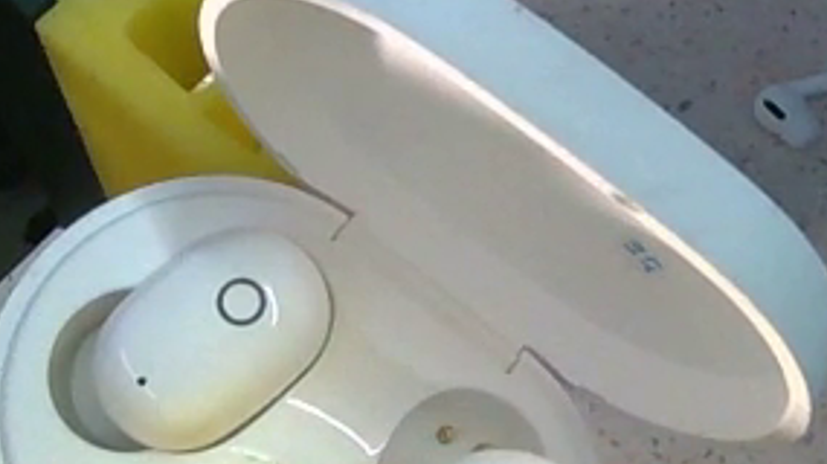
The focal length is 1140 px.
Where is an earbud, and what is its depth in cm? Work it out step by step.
Position in the image: (221, 332)
Edge pixels: (90, 432), (311, 263)
Size in pixels = √((311 − 90)² + (432 − 263)²) = 278 px
Real size ≈ 2.4 cm
Distance = focal length × real size ÷ size in pixels = 1140 × 2.4 ÷ 278 = 9.8 cm
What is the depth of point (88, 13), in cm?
11.5
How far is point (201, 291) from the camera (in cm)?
9.8
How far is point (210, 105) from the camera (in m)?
0.117
